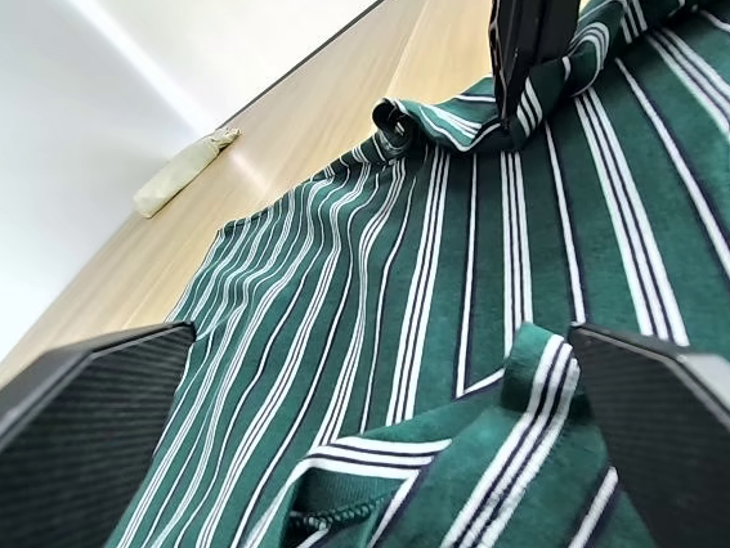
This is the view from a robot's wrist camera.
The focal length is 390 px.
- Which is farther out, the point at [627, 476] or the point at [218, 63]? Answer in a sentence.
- The point at [218, 63] is further.
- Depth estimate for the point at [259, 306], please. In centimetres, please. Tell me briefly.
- Roughly 27.6 cm.
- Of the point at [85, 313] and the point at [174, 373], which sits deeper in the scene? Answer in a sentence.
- The point at [85, 313] is farther.
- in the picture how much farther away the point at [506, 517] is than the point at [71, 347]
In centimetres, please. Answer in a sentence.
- The point at [506, 517] is farther by 3.6 cm.
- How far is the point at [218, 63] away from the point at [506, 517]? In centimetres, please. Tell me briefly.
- Roughly 92.4 cm.
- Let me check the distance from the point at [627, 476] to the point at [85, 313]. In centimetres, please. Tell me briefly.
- About 60.7 cm.
